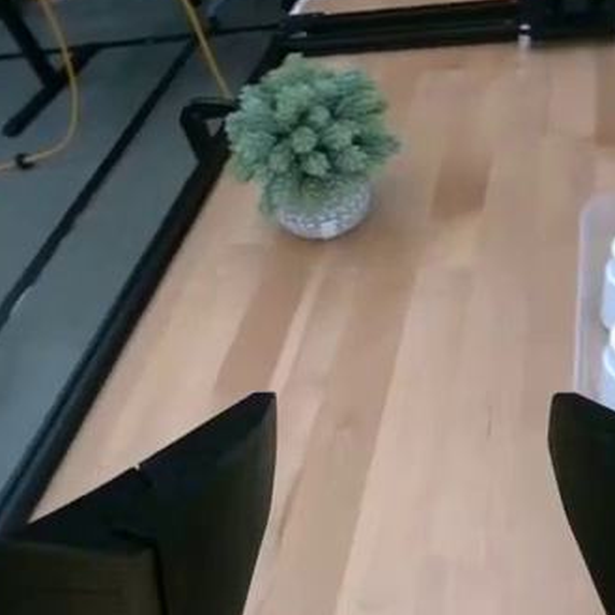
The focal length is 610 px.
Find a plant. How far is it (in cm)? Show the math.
Pixel: (313, 143)
Opposite edges: (237, 176), (377, 89)
Size in the image = sqrt((377 - 237)^2 + (176 - 89)^2) = 165 px
Actual size ≈ 14.1 cm
Depth = focal length * actual size / size in the image = 610 * 14.1 / 165 = 52.1 cm
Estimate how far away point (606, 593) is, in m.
0.086
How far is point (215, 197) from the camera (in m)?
0.665
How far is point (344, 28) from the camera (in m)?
0.828
